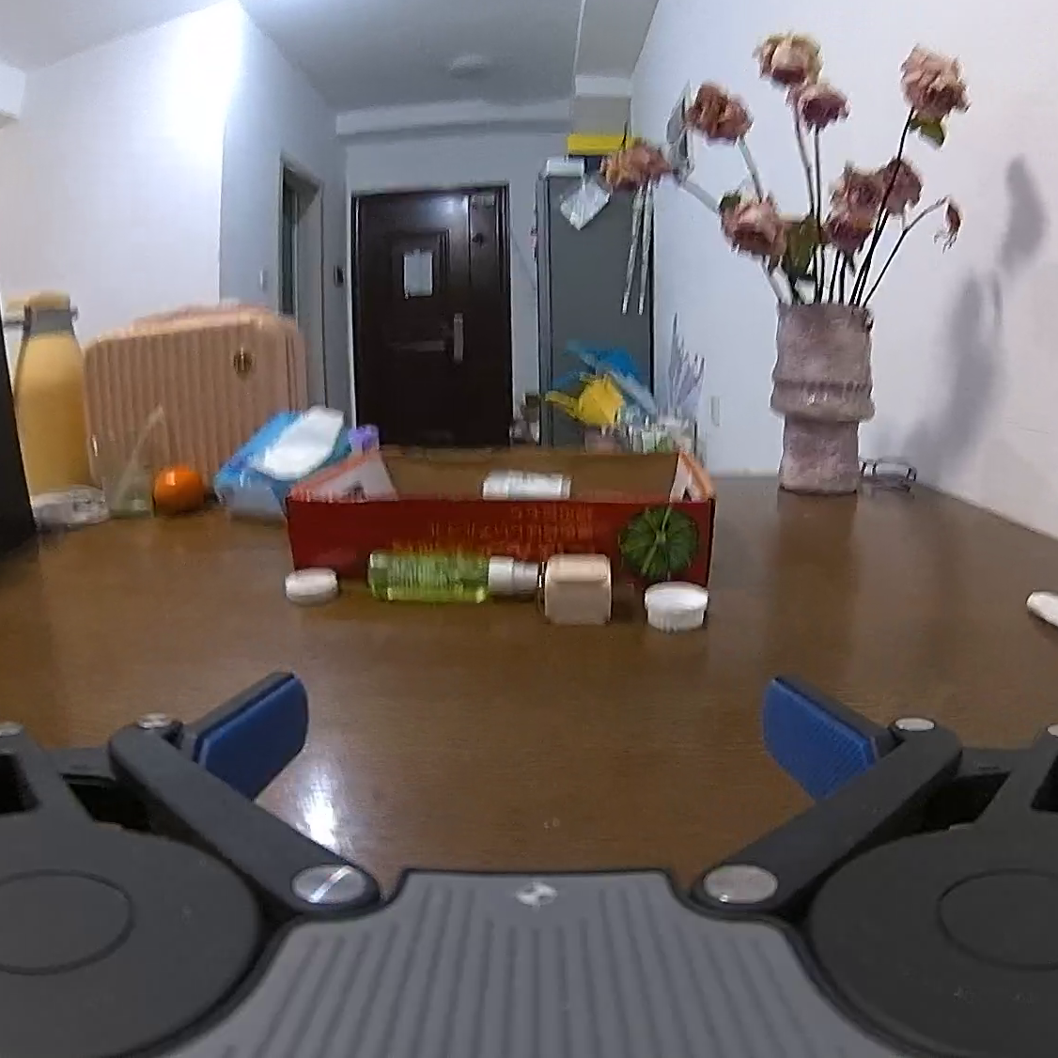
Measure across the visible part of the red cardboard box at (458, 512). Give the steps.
True span ≈ 32.1 cm
Edges: (286, 508), (713, 518)
Apparent span = sqrt((713 - 286)^2 + (518 - 508)^2) = 427 px
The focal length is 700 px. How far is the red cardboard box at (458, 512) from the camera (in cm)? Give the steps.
Distance = focal length * true span / apparent span = 700 * 32.1 / 427 = 52.6 cm
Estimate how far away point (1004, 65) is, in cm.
55.6
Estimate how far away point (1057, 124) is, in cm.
50.0
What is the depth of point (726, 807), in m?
0.26
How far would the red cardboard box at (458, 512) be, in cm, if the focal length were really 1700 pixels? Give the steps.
Distance = focal length * true span / apparent span = 1700 * 32.1 / 427 = 127.8 cm
